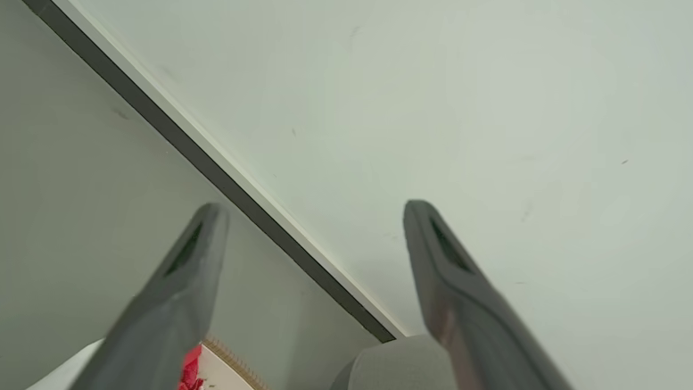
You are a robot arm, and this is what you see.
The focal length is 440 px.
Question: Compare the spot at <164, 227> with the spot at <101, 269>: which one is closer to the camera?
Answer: The nearer one is the spot at <101, 269>.

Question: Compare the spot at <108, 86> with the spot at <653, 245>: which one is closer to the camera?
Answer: The nearer one is the spot at <108, 86>.

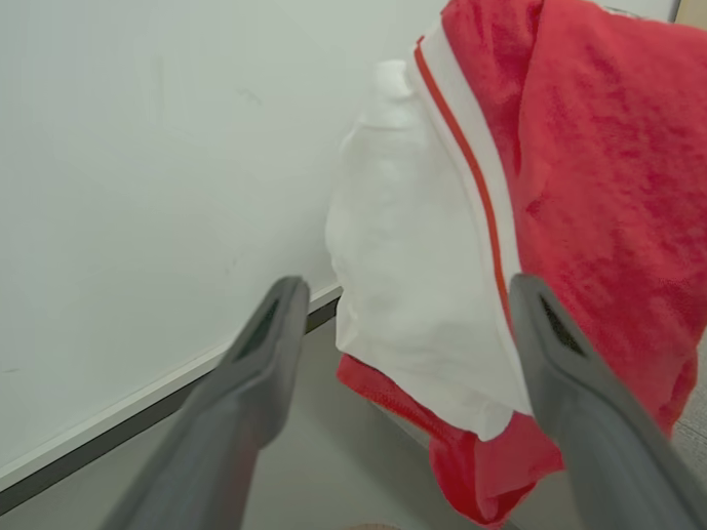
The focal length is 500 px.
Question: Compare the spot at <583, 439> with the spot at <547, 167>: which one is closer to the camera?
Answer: The nearer one is the spot at <583, 439>.

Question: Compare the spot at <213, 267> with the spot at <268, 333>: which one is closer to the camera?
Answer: The nearer one is the spot at <268, 333>.

